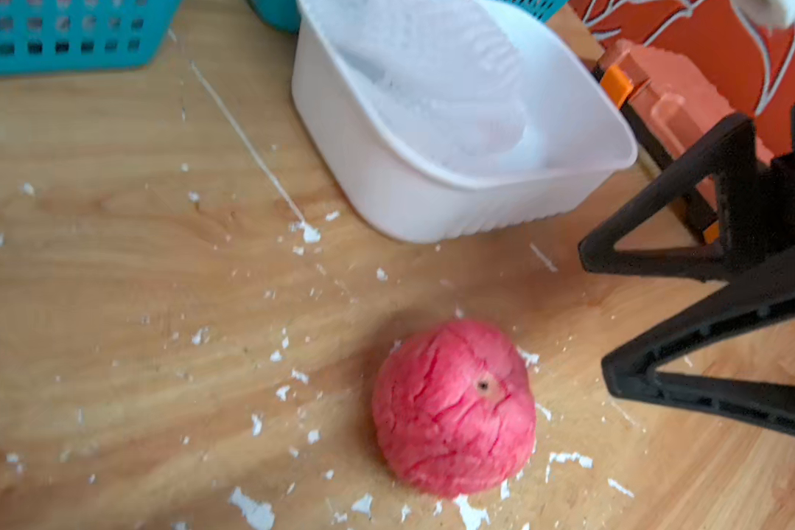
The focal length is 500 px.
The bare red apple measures 0.066 m across.
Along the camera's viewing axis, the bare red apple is 0.187 m out.
